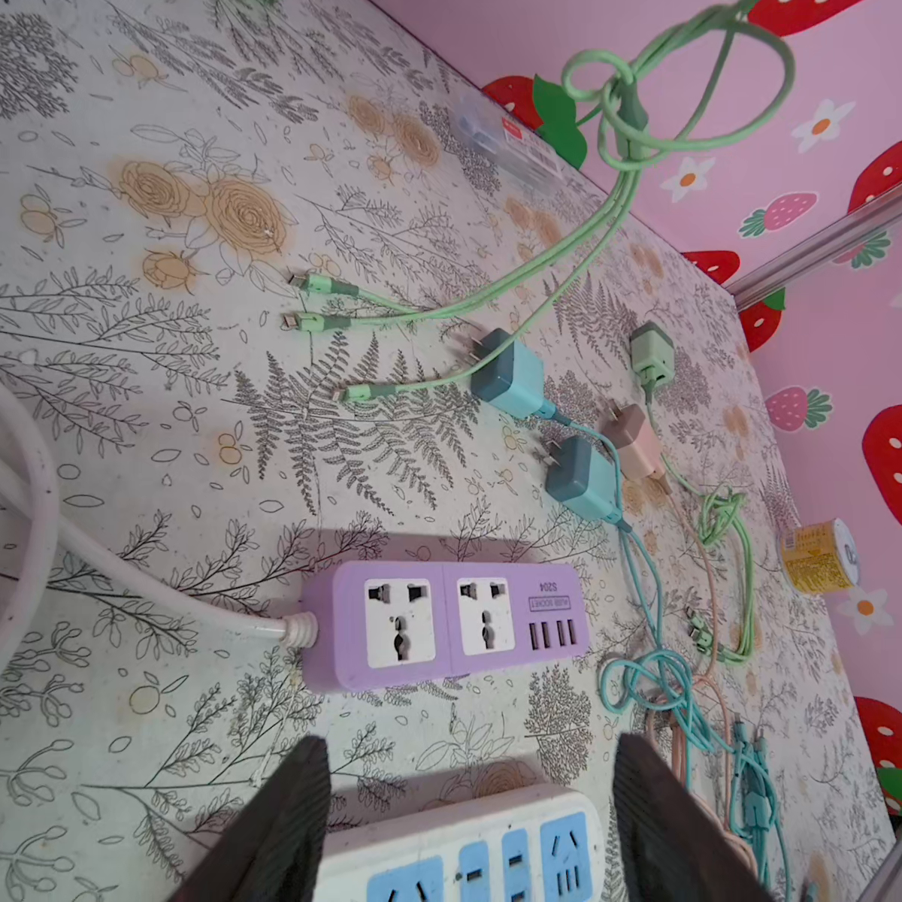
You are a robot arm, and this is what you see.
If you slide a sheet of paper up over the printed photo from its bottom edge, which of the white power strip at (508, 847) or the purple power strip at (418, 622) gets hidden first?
the white power strip
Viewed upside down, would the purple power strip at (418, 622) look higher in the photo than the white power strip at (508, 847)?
no
